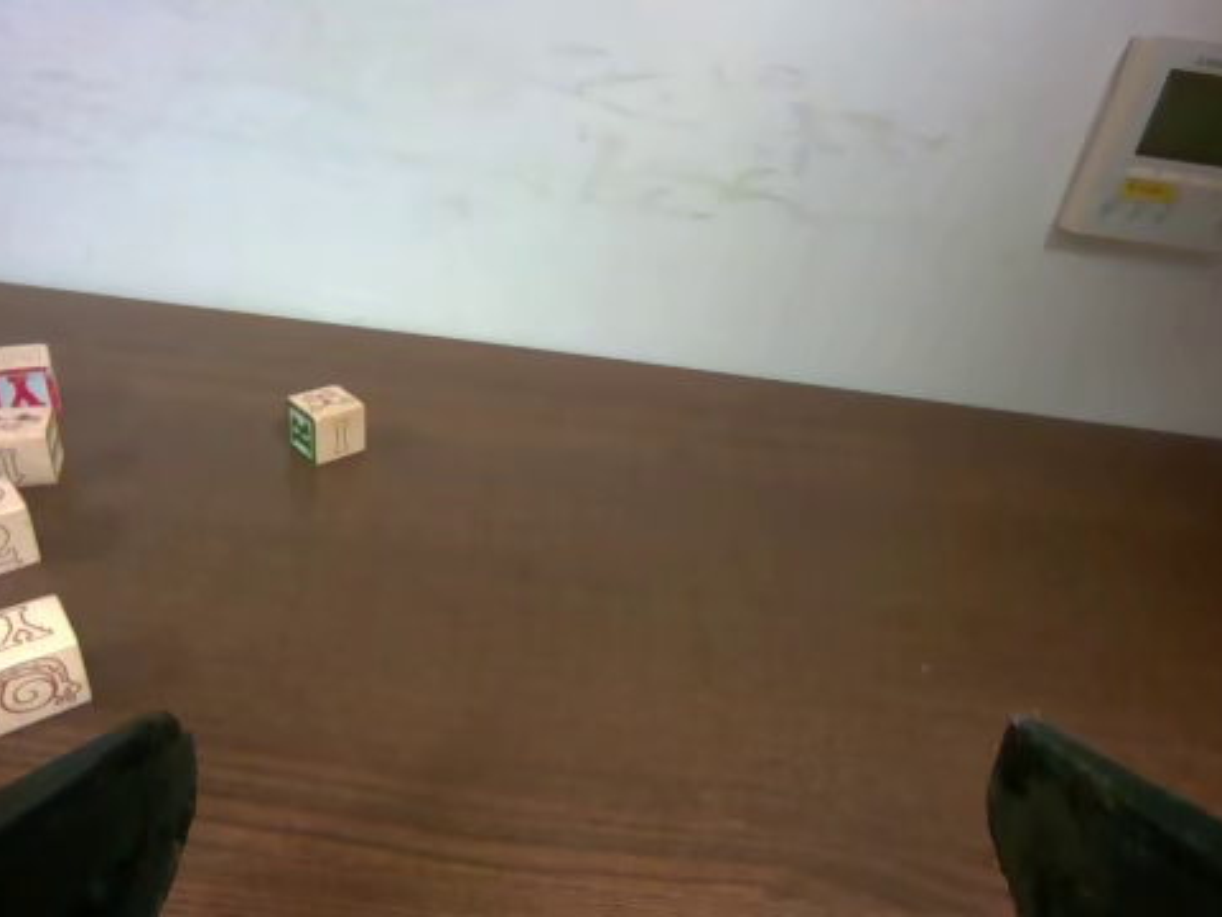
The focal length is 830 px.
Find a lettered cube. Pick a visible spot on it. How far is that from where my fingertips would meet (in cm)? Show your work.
Where the fingertips would meet: pixel (586, 759), depth ≈ 9.5 cm
Lettered cube: pixel (21, 648), depth ≈ 27.4 cm
Ahead = object depth - fingertip depth = 27.4 - 9.5 = 17.9 cm
Right of the fingertips ≈ -18.9 cm
Down from the fingertips ≈ 3.0 cm
Distance = √(ahead² + right² + down²) = √(17.9² + (-18.9)² + 3.0²) = 26.2 cm
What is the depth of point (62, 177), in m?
0.574
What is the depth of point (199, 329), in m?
0.576
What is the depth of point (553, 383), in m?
0.579
